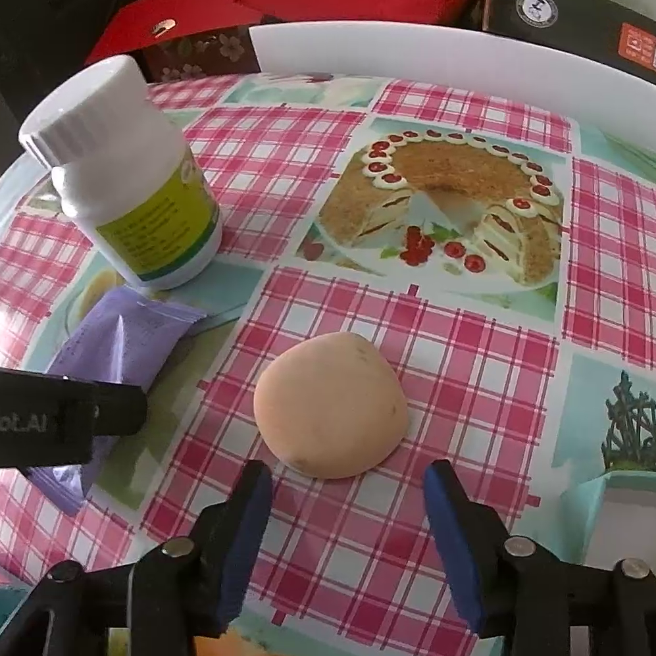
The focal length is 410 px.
(1) How far apart, point to point, are the tan bun-shaped soft ball at 331,415 and the white bottle at 126,177? Use cm. Roughly is fine.
Solution: 11 centimeters or so.
(2) 2 centimeters of clearance, enough for the tan bun-shaped soft ball at 331,415? Return a boolean.
Solution: false
(3) Depth to the tan bun-shaped soft ball at 331,415, please. Use cm. Roughly is fine.
Solution: Approximately 12 centimeters.
